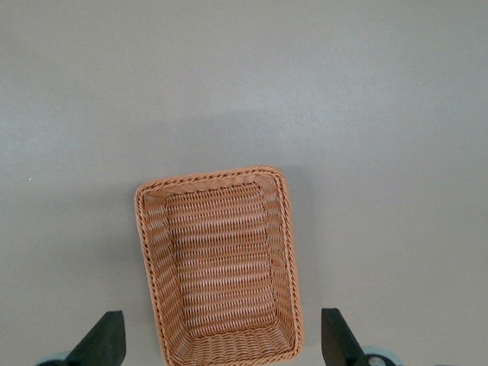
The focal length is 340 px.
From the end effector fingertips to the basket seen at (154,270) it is four hundred two millimetres.
